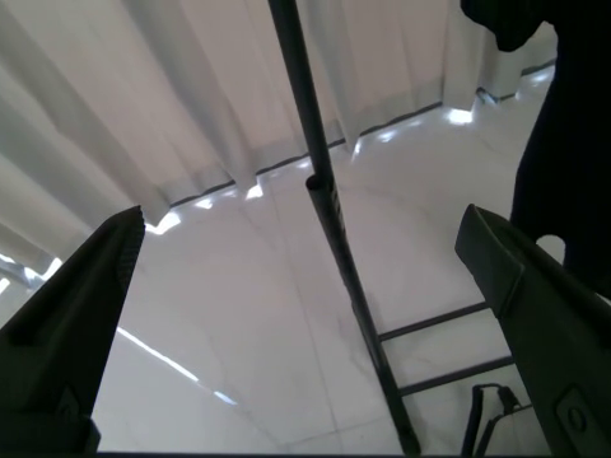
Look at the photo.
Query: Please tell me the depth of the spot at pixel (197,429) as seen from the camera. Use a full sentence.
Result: The estimated depth of the spot at pixel (197,429) from the camera is 107.4cm.
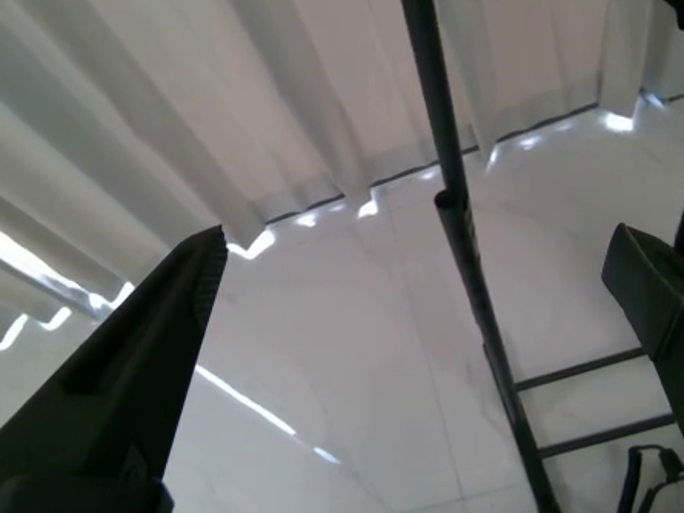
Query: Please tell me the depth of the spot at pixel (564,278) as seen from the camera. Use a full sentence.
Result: The estimated depth of the spot at pixel (564,278) from the camera is 116.6cm.
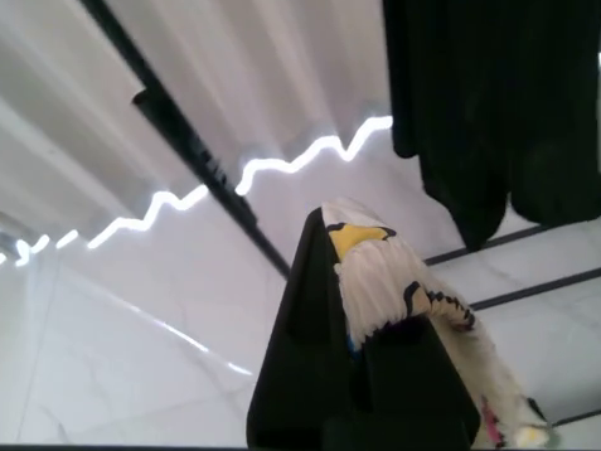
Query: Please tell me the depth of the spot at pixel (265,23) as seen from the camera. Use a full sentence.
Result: The estimated depth of the spot at pixel (265,23) from the camera is 108.8cm.
